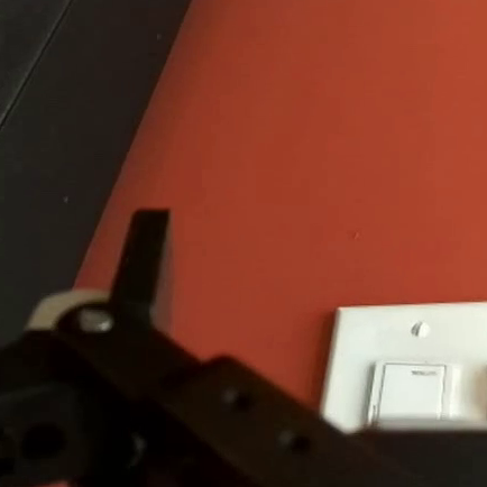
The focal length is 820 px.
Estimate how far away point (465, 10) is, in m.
0.45
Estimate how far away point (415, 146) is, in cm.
40.5
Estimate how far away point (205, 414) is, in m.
0.09
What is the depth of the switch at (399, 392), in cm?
32.6
